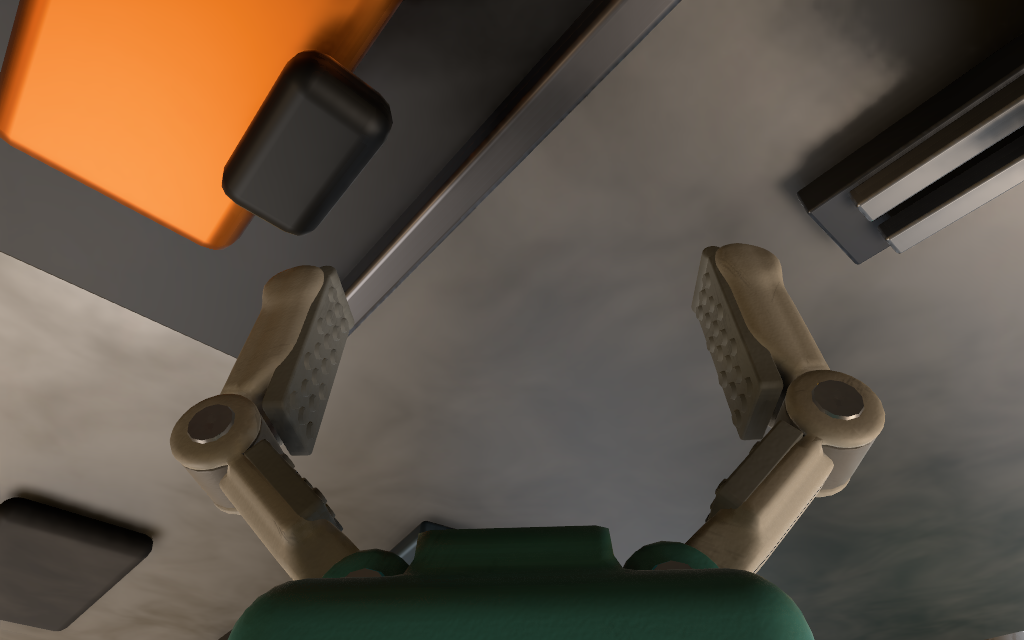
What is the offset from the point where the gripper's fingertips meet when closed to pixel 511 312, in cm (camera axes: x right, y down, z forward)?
(-0.2, 0.5, 7.8)

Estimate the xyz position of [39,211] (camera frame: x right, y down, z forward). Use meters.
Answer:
(-0.127, -0.029, 0.161)

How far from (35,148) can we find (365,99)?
71mm

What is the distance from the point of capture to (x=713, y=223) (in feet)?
0.57

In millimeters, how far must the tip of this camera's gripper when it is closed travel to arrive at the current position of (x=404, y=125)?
53

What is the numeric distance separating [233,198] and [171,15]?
3.1 cm

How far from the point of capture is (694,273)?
0.19 metres

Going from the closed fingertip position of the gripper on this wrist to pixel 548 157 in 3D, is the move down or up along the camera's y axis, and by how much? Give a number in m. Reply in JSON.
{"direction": "up", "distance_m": 0.036}

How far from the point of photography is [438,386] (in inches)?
8.90

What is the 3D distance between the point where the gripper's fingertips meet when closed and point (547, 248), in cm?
6.2

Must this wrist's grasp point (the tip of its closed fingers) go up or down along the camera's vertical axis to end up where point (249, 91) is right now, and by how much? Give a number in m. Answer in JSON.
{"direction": "up", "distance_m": 0.034}

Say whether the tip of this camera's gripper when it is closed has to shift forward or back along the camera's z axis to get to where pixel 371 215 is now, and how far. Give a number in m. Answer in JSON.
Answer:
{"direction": "forward", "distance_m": 0.041}

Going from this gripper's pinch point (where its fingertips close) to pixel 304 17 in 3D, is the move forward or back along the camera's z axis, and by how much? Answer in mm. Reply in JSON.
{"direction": "back", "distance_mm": 19}

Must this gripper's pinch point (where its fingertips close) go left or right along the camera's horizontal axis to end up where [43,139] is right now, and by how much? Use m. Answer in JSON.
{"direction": "left", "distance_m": 0.093}

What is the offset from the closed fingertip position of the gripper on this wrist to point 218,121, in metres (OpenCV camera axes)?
(-0.057, -0.030, -0.006)

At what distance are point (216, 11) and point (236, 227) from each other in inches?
1.86

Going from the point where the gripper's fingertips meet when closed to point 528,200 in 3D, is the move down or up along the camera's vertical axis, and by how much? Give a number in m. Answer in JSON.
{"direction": "up", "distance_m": 0.026}

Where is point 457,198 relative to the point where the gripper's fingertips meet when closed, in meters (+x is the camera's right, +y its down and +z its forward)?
(-0.014, -0.021, 0.021)

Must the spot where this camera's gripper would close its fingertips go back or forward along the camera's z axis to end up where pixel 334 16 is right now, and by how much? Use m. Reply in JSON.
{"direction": "back", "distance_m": 0.019}

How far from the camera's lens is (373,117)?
103 millimetres
